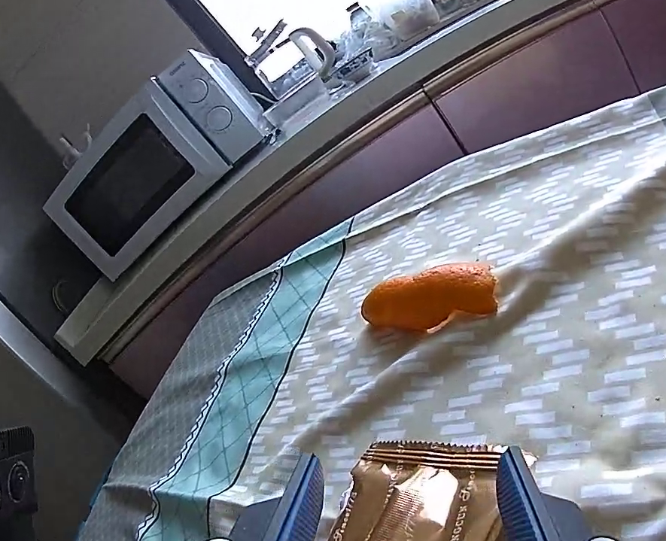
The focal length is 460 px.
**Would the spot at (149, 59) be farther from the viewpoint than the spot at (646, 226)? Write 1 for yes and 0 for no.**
1

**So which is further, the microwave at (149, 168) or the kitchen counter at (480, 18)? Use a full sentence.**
Of the microwave at (149, 168) and the kitchen counter at (480, 18), the more remote from the camera is the microwave.

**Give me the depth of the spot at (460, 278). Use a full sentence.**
The distance from the camera to the spot at (460, 278) is 0.216 m.

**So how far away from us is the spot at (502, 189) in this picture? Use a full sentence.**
In this image, the depth of the spot at (502, 189) is roughly 0.302 m.

